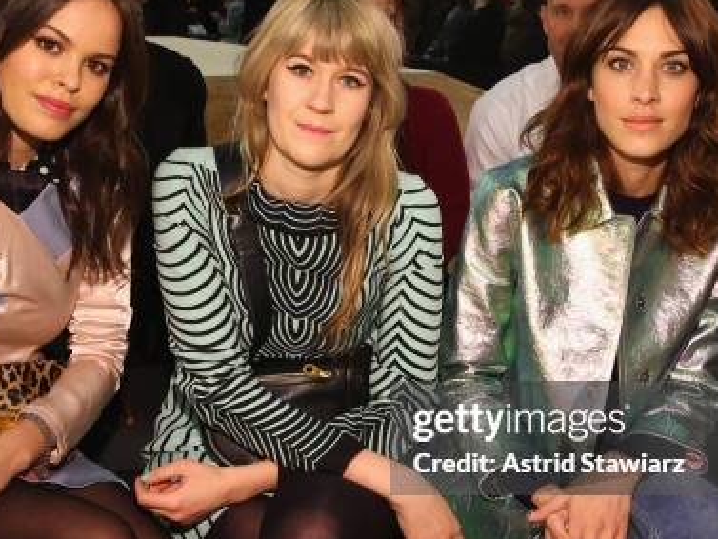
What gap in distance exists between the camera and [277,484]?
193cm

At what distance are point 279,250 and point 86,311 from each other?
1.17 ft

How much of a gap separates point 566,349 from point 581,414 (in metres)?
0.12

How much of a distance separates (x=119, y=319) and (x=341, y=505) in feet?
1.78

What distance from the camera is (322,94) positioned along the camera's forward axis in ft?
6.42

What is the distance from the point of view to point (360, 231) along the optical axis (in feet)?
6.68

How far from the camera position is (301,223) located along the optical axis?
2.00 metres

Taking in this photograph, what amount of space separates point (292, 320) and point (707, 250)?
28.6 inches

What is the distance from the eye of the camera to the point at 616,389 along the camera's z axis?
212 centimetres

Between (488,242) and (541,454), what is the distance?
0.39 metres

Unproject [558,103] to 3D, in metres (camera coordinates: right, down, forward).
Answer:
(0.35, -0.29, 2.14)

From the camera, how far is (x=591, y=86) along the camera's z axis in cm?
212

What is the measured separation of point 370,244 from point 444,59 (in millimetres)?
10136

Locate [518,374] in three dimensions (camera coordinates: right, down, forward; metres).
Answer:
(0.29, 0.19, 2.13)

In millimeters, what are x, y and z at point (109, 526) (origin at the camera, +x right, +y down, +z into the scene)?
(-370, 381, 1728)

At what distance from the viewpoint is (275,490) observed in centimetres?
193

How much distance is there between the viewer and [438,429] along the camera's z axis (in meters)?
2.07

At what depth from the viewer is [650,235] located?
2.10m
